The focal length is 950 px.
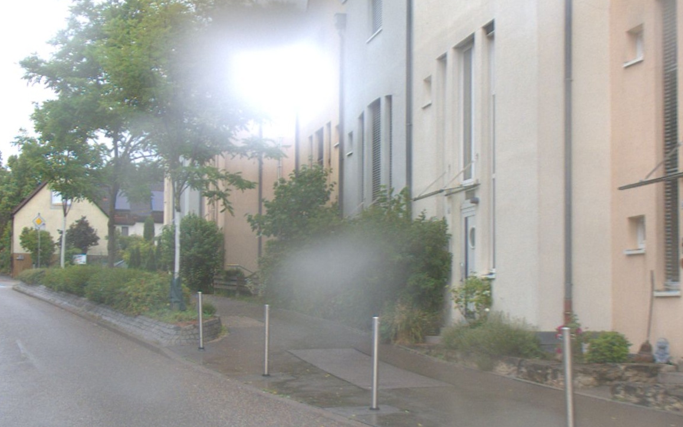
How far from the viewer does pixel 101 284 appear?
76.4 ft

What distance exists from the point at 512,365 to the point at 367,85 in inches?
429

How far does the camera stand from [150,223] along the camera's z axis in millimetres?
69941

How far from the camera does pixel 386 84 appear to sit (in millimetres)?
21455

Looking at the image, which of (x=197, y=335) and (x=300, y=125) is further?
(x=300, y=125)

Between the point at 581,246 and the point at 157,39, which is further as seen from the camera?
the point at 157,39

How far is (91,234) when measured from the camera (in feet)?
214

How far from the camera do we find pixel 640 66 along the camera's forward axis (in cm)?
1393

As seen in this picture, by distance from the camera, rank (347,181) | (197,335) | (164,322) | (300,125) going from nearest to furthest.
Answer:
(197,335) → (164,322) → (347,181) → (300,125)

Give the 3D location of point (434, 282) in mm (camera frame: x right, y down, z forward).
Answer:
(1647, 1153, 16825)

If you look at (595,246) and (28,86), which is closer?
(595,246)

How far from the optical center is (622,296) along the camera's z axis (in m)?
14.2

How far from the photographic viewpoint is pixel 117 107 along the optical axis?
22216 millimetres

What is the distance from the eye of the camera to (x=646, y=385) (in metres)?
10.5

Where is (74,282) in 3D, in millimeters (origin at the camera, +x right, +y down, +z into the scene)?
(-7803, 1913, 27475)

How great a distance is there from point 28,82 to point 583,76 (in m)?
17.9

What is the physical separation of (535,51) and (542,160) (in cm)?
161

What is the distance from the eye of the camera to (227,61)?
2030 cm

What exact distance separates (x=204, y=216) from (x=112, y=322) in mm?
15919

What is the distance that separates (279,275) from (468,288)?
30.4 ft

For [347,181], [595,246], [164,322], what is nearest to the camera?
[595,246]

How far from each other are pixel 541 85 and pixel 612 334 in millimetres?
3742

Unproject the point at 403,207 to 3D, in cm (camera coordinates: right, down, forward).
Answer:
(128, -11, 1964)
